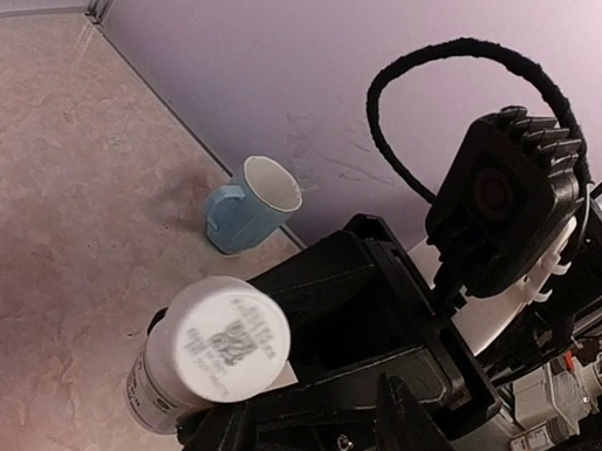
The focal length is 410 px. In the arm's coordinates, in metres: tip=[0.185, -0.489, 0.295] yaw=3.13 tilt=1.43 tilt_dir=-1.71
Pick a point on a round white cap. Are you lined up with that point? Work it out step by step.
Round white cap: at (232, 333)
Going straight down, the gripper lands at: (286, 409)
Gap right in the image ~ -0.026 m
Gap up in the image ~ 0.007 m
Image right, in the arm's axes = (cos(yaw), sin(yaw)) = (cos(3.13), sin(3.13)) = (-1.000, 0.012)
Image up, in the arm's axes = (-sin(yaw), cos(yaw)) = (-0.012, -1.000)
Move = gap right * image right + gap up * image up = -0.026 * (-1.000, 0.012) + 0.007 * (-0.012, -1.000) = (0.026, -0.007) m
New position = tip + move = (0.185, -0.489) + (0.026, -0.007) = (0.211, -0.496) m
Length of the move = sqrt(0.026**2 + (-0.007)**2) = 0.027 m
Lined up (within 0.02 m)? 0.027 >= 0.02, so no
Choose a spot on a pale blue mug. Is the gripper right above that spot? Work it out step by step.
Pale blue mug: at (258, 200)
Going straight down, the gripper lands at: (286, 409)
Gap right in the image ~ 0.067 m, ignoring height (the point only appears left of the landing spot because of the viewpoint)
Gap up in the image ~ 0.301 m
Image right, in the arm's axes = (cos(yaw), sin(yaw)) = (cos(3.13), sin(3.13)) = (-1.000, 0.012)
Image up, in the arm's axes = (-sin(yaw), cos(yaw)) = (-0.012, -1.000)
Move = gap right * image right + gap up * image up = 0.067 * (-1.000, 0.012) + 0.301 * (-0.012, -1.000) = (-0.071, -0.300) m
New position = tip + move = (0.185, -0.489) + (-0.071, -0.300) = (0.114, -0.789) m
Length of the move = sqrt((-0.071)**2 + (-0.300)**2) = 0.308 m
Lined up (within 0.02 m)? 0.308 >= 0.02, so no
